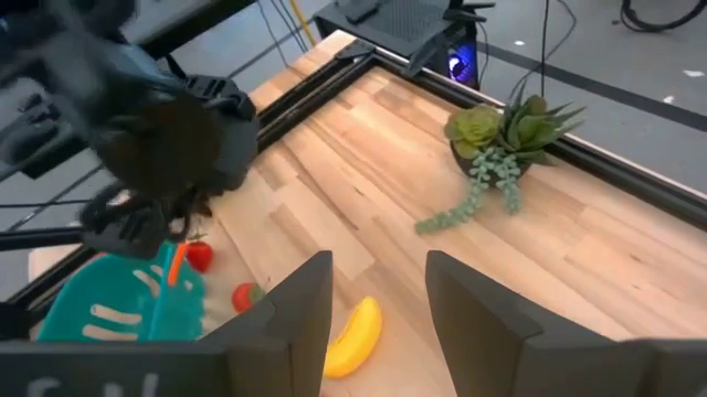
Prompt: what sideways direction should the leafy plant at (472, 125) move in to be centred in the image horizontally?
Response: left

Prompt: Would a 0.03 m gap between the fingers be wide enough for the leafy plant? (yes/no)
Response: no

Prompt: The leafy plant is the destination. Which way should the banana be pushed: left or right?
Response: right

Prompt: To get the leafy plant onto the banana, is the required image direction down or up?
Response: down

